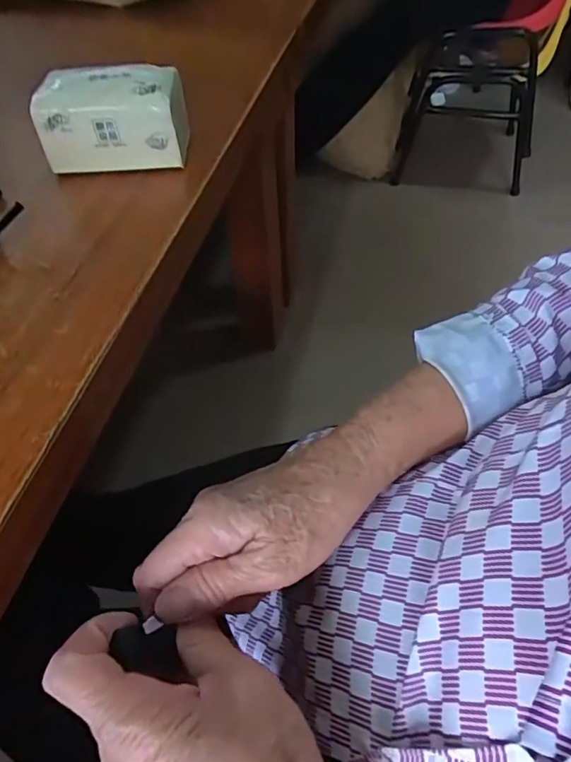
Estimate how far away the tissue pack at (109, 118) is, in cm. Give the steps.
Endpoints: (31, 118), (187, 118)
True size ≈ 16.0 cm
Size in the image = 187 − 31 = 156 px
Focal length ≈ 530 px
Depth = focal length × true size / size in the image = 530 × 16.0 / 156 = 54.4 cm
